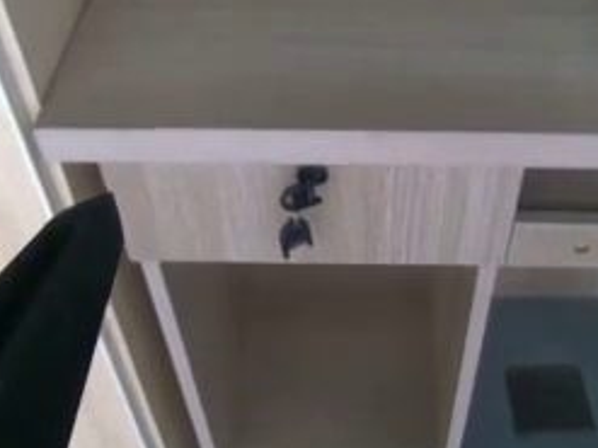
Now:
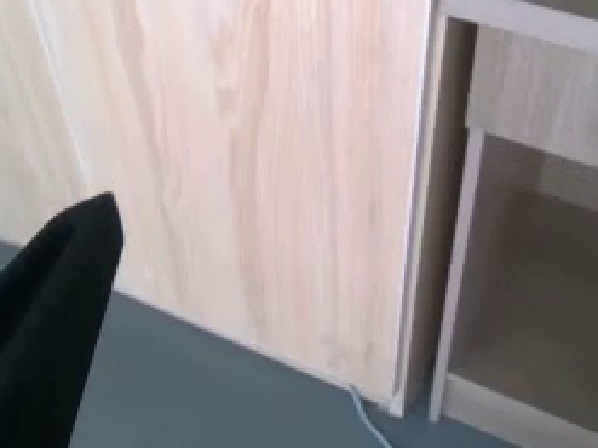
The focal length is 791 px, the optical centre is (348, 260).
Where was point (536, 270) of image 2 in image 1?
[284, 327]
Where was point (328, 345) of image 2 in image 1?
out of view
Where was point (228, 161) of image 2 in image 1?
out of view
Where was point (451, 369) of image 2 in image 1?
out of view
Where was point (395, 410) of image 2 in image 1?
out of view
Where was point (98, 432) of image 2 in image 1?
out of view
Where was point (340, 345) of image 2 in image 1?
out of view
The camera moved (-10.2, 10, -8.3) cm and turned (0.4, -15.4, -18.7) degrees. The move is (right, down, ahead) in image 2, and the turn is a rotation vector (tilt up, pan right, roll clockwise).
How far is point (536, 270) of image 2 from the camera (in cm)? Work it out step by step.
In image 1: (284, 327)
Lens distortion: small
Without the rotation = (284, 327) rotated by (-0.4, 15.4, 18.7) degrees = (475, 344)
Disparity in y = 344 - 270 = 74 px
Pixels from centre = 344 - 260 = 84 px
Depth = (focal length * move down - pixels from centre * move ahead) / disparity = (791 * 10 - 84 * (-8.3)) / 74 = (7910 - (-697.2)) / 74 = 8607.2 / 74 = 116.3 cm
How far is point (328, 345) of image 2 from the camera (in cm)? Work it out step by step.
In image 1: out of view, so can't triangulate
Depth ≈ 105.4 cm
